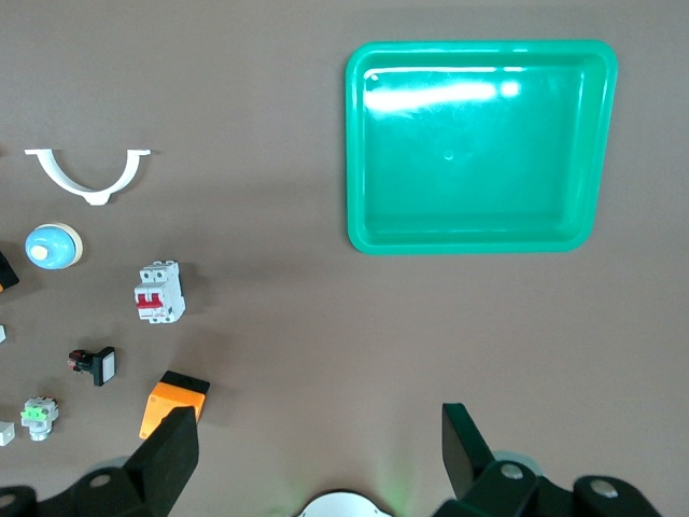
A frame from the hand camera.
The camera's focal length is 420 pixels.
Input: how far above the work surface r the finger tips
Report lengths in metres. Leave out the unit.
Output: 0.43
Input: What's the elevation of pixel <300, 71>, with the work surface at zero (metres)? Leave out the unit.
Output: 0.00
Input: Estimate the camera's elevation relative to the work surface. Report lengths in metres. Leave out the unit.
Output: 0.57
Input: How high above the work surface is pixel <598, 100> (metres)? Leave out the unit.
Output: 0.02
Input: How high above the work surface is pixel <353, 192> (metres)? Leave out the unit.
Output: 0.02
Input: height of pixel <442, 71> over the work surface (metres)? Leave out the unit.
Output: 0.00
